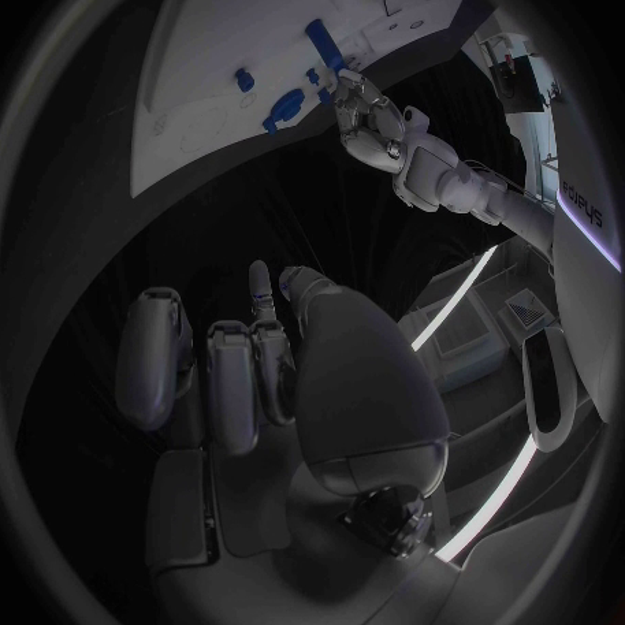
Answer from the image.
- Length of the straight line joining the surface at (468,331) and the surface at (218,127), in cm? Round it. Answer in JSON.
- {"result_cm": 250}
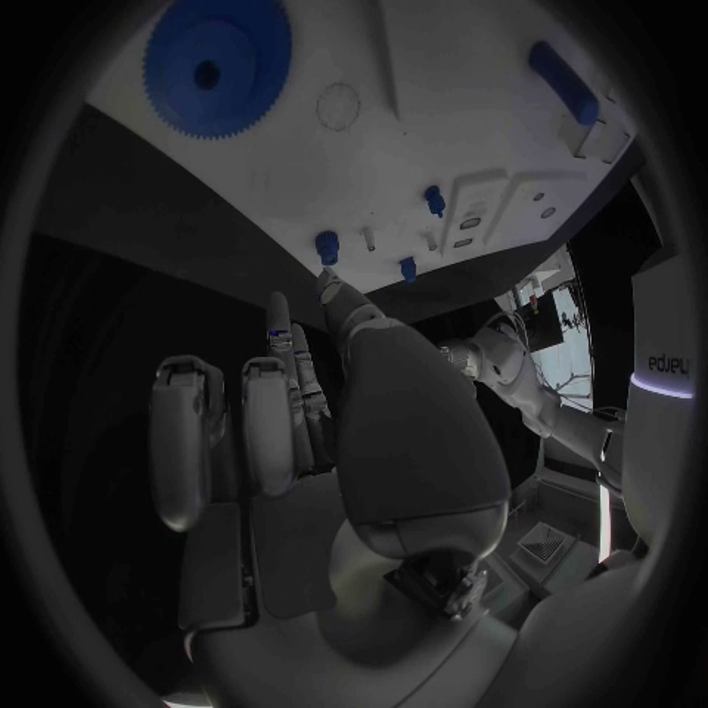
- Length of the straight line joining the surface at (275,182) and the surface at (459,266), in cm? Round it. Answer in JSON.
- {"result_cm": 31}
